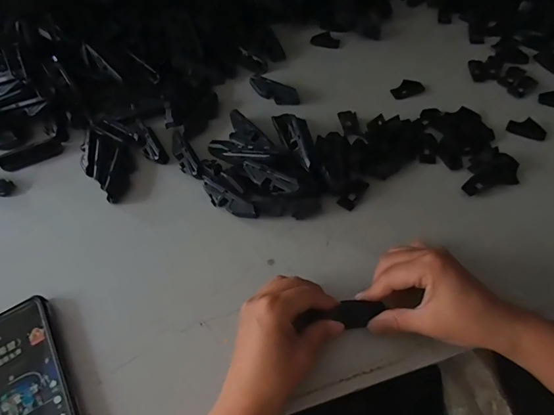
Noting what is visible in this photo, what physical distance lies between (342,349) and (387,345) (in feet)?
0.131

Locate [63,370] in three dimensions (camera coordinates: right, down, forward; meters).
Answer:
(-0.188, 0.143, 0.343)

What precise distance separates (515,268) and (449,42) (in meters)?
0.352

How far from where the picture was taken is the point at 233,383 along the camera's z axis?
288 millimetres

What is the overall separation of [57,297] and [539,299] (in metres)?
0.464

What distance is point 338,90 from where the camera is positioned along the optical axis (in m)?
0.525

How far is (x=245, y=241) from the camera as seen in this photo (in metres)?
0.415

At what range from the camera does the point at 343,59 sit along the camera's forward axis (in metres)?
0.551

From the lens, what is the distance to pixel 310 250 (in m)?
0.399

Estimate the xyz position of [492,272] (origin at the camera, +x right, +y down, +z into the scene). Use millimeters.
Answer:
(210, 64, 379)

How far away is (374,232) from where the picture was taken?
40.4 cm

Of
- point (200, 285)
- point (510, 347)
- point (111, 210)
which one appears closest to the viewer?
point (510, 347)

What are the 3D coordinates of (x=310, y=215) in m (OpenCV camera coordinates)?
(0.035, 0.009, 0.415)

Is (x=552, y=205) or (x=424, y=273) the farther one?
(x=552, y=205)

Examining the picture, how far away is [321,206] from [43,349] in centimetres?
29.8

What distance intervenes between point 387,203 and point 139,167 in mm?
292

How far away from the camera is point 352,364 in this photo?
0.339 meters

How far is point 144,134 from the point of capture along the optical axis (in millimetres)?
475

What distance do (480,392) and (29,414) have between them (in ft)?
1.358

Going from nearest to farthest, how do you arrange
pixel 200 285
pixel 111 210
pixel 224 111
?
pixel 200 285 < pixel 111 210 < pixel 224 111

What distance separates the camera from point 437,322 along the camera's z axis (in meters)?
0.307
